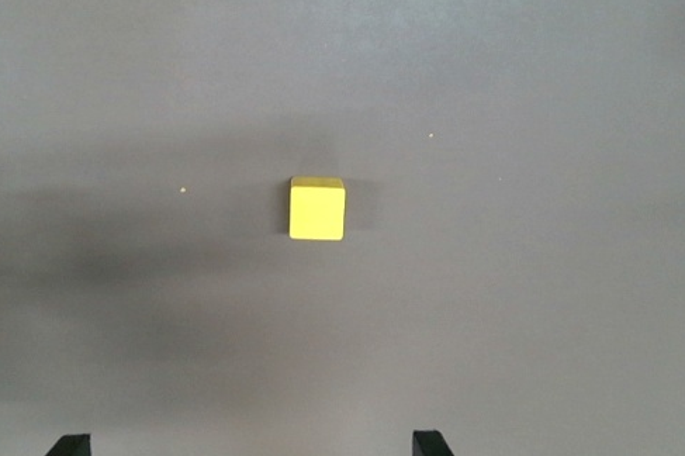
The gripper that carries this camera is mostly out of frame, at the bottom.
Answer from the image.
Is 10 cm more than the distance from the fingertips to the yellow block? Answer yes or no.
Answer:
no
